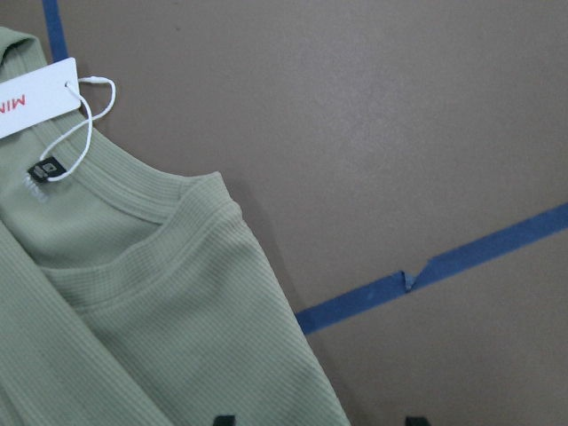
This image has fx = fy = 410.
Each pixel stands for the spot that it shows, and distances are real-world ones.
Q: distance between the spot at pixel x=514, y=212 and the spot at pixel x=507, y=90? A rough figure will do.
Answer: ~6 cm.
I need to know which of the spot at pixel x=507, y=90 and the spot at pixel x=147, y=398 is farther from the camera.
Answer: The spot at pixel x=507, y=90.
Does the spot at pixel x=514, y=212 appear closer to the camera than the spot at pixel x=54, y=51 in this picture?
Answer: Yes.
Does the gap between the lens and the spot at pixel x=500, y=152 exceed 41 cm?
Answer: No.
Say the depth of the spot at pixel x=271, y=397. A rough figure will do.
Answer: ~16 cm.
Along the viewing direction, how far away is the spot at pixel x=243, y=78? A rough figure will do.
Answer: ~22 cm.
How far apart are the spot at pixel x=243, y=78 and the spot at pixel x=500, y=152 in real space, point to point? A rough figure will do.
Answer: ~13 cm.
